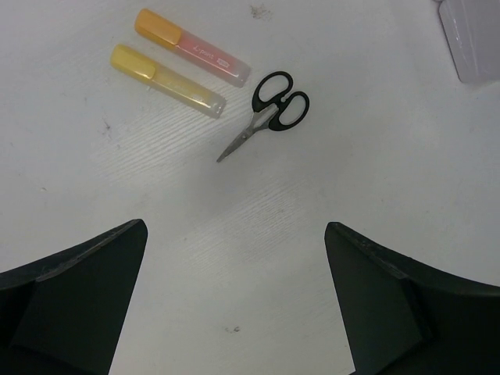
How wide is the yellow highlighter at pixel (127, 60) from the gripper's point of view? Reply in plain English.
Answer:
Probably around 2.3 centimeters.
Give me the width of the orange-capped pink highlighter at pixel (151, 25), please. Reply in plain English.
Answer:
Just about 2.3 centimeters.
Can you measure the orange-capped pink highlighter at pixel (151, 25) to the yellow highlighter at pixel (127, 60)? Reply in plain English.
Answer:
That's roughly 4.0 centimeters.
